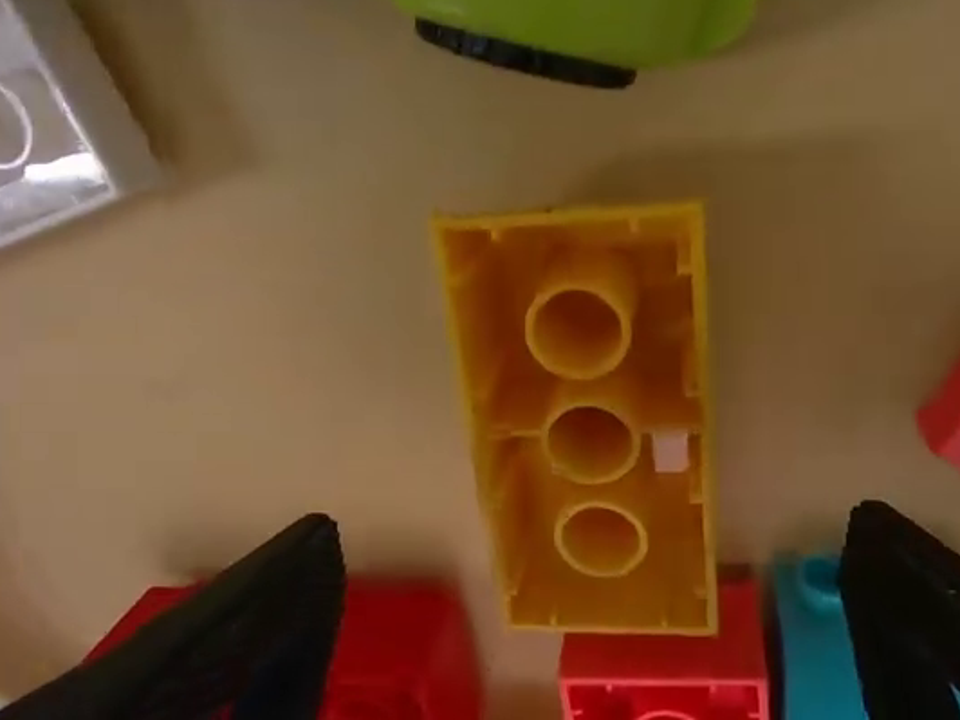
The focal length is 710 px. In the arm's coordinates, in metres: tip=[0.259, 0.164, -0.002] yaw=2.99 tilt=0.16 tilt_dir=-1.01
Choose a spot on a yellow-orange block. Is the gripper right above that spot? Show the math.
Yellow-orange block: pixel (590, 419)
Where the gripper would land: (592, 519)
Error right in the picture ≈ 0.000 m
Error up in the picture ≈ 0.013 m
Picture right, in the arm's axes = (cos(yaw), sin(yaw)) = (cos(2.99), sin(2.99)) = (-0.989, 0.151)
Picture up, in the arm's axes = (-sin(yaw), cos(yaw)) = (-0.151, -0.989)
Move = error right × picture right + error up × picture up = 0.000 × (-0.989, 0.151) + 0.013 × (-0.151, -0.989) = (-0.002, -0.013) m
Target = tip + move = (0.259, 0.164) + (-0.002, -0.013) = (0.257, 0.151) m
Distance to move = √((-0.002)² + (-0.013)²) = 0.013 m
Lined up (within 0.02 m)? 0.013 < 0.02, so yes
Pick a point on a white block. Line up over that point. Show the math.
White block: pixel (55, 125)
Where the gripper would land: (592, 519)
Error right in the picture ≈ -0.081 m
Error up in the picture ≈ 0.054 m
Picture right, in the arm's axes = (cos(yaw), sin(yaw)) = (cos(2.99), sin(2.99)) = (-0.989, 0.151)
Picture up, in the arm's axes = (-sin(yaw), cos(yaw)) = (-0.151, -0.989)
Move = error right × picture right + error up × picture up = -0.081 × (-0.989, 0.151) + 0.054 × (-0.151, -0.989) = (0.072, -0.066) m
Target = tip + move = (0.259, 0.164) + (0.072, -0.066) = (0.331, 0.098) m
Distance to move = √(0.072² + (-0.066)²) = 0.098 m
Lined up before moving (within 0.02 m)? 0.098 ≥ 0.02, so no
